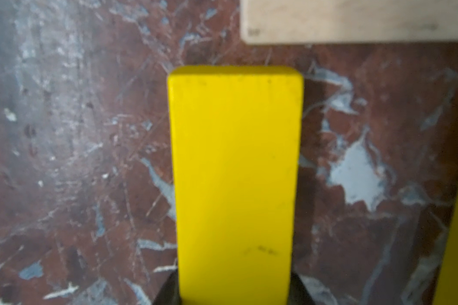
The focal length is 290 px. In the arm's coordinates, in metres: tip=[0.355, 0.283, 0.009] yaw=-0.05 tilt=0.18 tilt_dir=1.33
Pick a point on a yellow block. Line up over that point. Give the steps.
Yellow block: at (236, 107)
Spot straight below the gripper: (234, 282)
Offset right in the picture ≈ 0.000 m
Offset up in the picture ≈ 0.058 m
Picture right, in the arm's axes = (cos(yaw), sin(yaw)) = (cos(-0.05), sin(-0.05)) = (0.999, -0.050)
Picture up, in the arm's axes = (-sin(yaw), cos(yaw)) = (0.050, 0.999)
Move = offset right · picture right + offset up · picture up = 0.000 · (0.999, -0.050) + 0.058 · (0.050, 0.999) = (0.003, 0.058) m
Goal = tip + move = (0.355, 0.283) + (0.003, 0.058) = (0.358, 0.341) m
Distance to move = √(0.003² + 0.058²) = 0.058 m
Lined up to begin with (within 0.02 m)? 0.058 ≥ 0.02, so no
